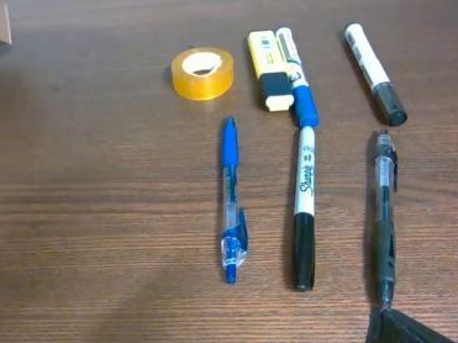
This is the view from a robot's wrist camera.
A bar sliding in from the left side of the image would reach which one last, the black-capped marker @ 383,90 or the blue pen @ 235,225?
The black-capped marker.
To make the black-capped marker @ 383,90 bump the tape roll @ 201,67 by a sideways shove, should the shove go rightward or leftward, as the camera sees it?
Leftward.
